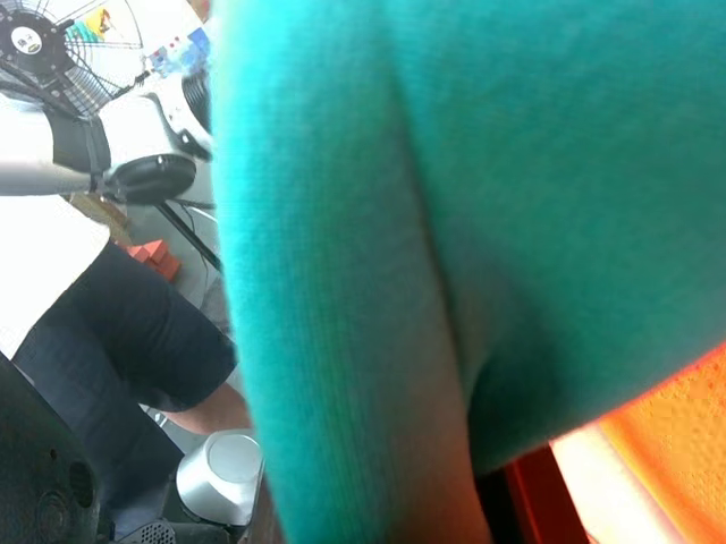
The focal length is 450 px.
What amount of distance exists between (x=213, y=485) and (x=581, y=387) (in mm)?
403

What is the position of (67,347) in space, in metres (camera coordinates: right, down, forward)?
(-0.371, 0.098, 0.567)

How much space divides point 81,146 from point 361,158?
0.339 meters

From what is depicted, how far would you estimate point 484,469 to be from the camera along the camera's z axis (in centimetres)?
6.5

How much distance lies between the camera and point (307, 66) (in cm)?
5.3

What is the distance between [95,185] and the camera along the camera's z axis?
335 millimetres

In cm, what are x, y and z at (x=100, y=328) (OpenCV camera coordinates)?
(-35.7, 7.9, 61.7)

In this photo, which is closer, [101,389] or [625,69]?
[625,69]

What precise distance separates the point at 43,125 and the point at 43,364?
0.364m

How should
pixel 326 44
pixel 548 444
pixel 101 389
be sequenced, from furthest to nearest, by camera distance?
pixel 101 389
pixel 548 444
pixel 326 44

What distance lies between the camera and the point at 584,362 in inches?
2.39

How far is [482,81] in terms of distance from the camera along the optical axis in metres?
0.052

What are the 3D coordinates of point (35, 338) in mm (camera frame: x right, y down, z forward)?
(-393, 82, 540)

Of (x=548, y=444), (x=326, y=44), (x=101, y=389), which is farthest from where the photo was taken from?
(x=101, y=389)

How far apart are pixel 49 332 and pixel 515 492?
64.1 cm

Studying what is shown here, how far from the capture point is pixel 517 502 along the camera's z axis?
2.42 inches

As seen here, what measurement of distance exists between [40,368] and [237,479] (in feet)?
1.050

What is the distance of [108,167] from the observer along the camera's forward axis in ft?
1.074

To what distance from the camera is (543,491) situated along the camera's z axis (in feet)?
0.203

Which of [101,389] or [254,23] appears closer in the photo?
[254,23]

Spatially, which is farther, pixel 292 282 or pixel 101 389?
pixel 101 389

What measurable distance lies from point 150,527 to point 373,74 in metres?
0.405

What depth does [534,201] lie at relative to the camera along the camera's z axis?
0.055 meters
